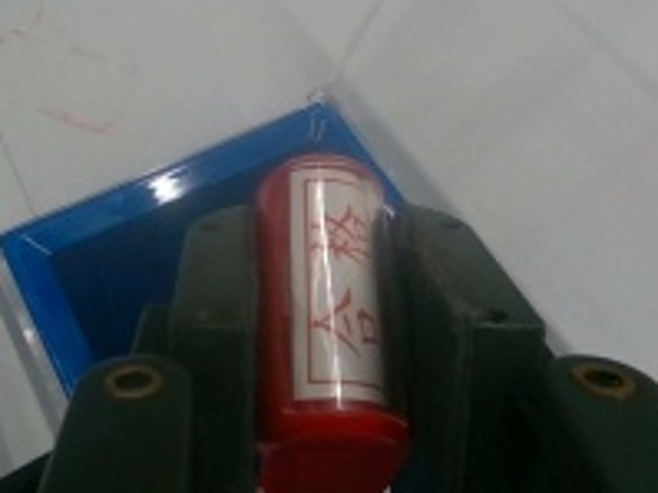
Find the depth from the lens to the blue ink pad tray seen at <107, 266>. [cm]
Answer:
about 14.5 centimeters
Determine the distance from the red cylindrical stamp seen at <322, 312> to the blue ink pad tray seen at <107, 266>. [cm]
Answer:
about 7.2 centimeters
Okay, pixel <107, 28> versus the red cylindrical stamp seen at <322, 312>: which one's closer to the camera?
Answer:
the red cylindrical stamp seen at <322, 312>
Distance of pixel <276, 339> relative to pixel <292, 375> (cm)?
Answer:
about 0.5 centimeters
